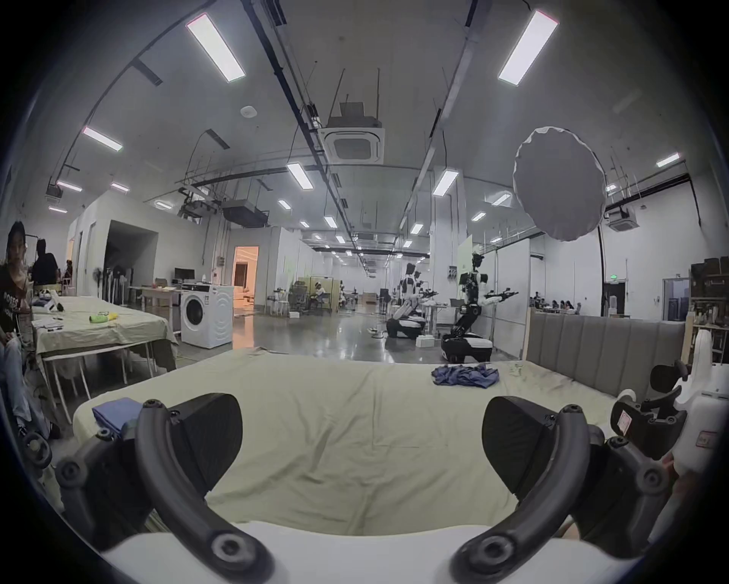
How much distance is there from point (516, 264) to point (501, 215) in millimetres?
6822

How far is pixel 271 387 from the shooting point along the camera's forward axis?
2.491ft

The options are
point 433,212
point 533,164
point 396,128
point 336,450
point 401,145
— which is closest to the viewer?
point 336,450

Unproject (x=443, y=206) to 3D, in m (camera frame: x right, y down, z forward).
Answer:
(2.597, -2.851, 6.466)

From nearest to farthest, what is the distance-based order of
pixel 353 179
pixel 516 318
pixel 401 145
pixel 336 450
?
pixel 336 450, pixel 516 318, pixel 401 145, pixel 353 179

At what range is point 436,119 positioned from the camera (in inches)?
156.18

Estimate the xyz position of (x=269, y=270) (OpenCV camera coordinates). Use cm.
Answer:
(-340.1, -80.3, 720.6)

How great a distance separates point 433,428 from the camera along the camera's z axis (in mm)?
553

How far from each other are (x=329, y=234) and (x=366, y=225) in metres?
1.65

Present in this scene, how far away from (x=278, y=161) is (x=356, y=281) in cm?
540.2

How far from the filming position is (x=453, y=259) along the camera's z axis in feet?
20.81

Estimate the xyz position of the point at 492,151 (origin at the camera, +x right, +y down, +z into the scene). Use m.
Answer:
(3.791, -4.189, 4.750)

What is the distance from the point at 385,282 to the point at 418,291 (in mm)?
3660

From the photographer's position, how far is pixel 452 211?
641.0 centimetres

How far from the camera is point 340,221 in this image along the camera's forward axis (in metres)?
8.56

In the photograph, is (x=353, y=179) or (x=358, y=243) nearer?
(x=353, y=179)

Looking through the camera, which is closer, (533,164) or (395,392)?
(395,392)

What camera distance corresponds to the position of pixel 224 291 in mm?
2600

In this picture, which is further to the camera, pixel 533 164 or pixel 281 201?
pixel 281 201

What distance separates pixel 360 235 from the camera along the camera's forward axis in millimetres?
8898

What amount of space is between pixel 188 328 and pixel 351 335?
314.7 cm

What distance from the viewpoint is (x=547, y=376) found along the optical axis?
0.85 metres

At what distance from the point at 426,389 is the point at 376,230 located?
8.76 meters
